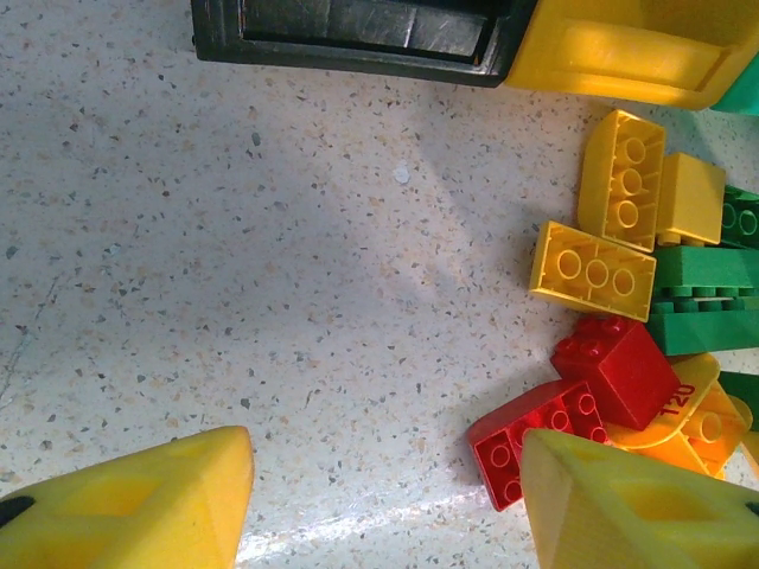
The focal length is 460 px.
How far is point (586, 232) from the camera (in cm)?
22.2
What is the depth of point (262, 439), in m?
0.181
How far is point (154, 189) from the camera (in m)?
0.174
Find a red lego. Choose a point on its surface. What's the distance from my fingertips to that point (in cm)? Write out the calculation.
Where the fingertips would meet: pixel (385, 453), depth ≈ 9.3 cm
Red lego: pixel (612, 355), depth ≈ 19.7 cm
Forward = object depth − fingertip depth = 19.7 − 9.3 = 10.4 cm
Right of the fingertips ≈ 9.9 cm
Down from the fingertips ≈ -0.4 cm
Distance = √(forward² + right² + down²) = √(10.4² + 9.9² + (-0.4)²) = 14.4 cm
